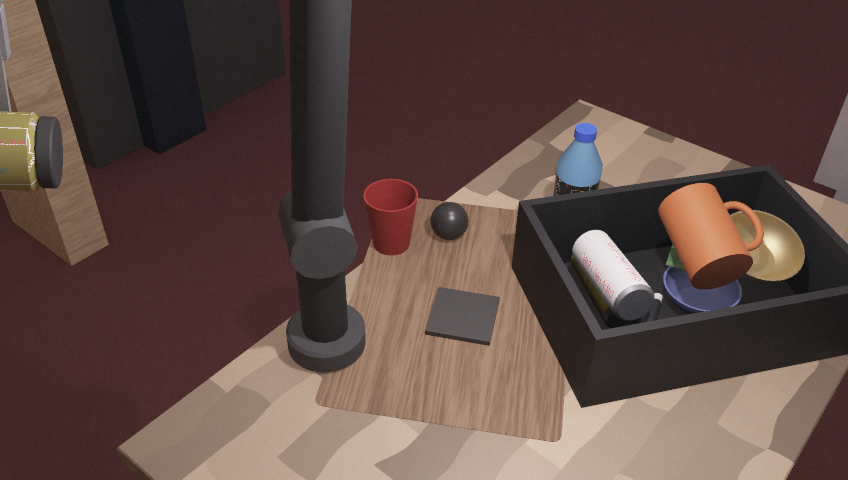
> Teleop here, how wide is the tile located at column 463, row 316 so I can set the jaws? Roughly is fine.
85 millimetres
> Teleop here, how wide is the can located at column 613, row 275 so I can set the jaws? Roughly is fine.
51 millimetres
> Please identify which of the tile located at column 463, row 316 and the jar is nearest the camera.
the jar
